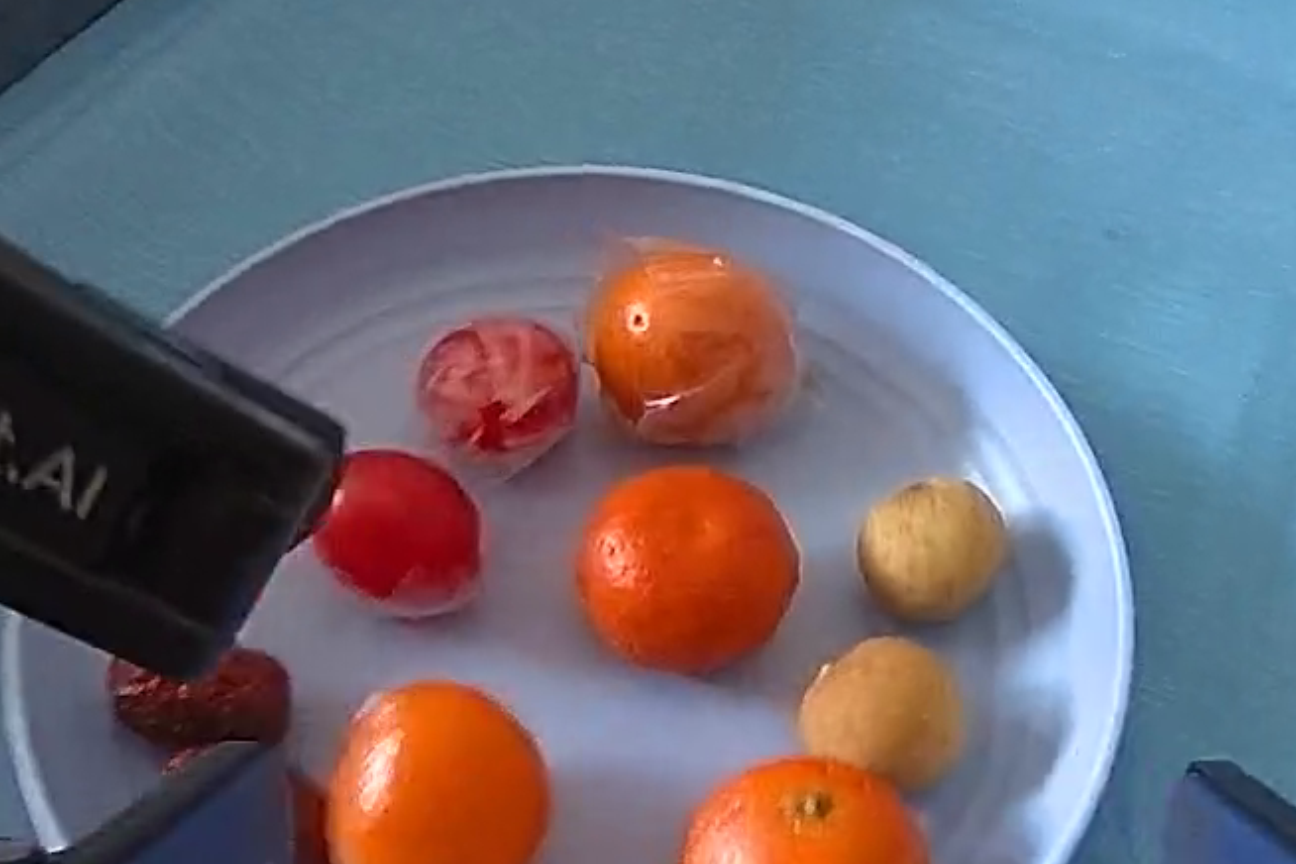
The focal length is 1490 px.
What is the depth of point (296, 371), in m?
0.297
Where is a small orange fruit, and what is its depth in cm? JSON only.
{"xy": [438, 797], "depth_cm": 21.6}
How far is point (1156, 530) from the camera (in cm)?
29.5
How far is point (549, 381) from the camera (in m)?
0.283
